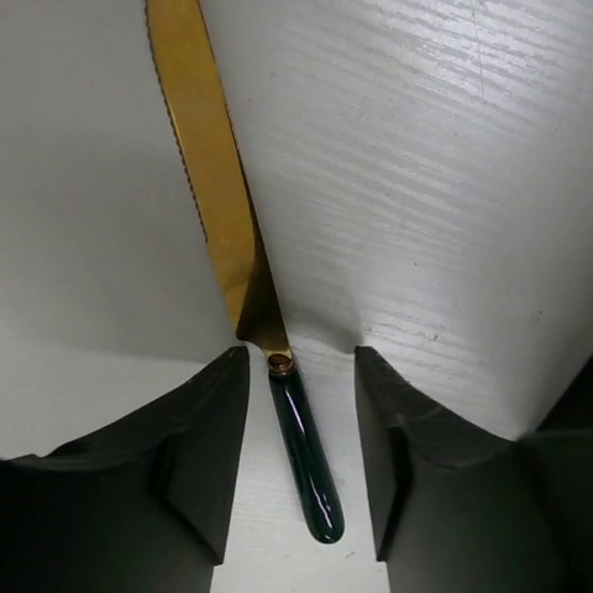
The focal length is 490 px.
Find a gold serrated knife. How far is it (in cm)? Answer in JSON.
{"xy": [183, 56], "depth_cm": 10.9}
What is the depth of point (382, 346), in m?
0.154
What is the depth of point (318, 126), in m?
0.120
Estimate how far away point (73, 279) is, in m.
0.133
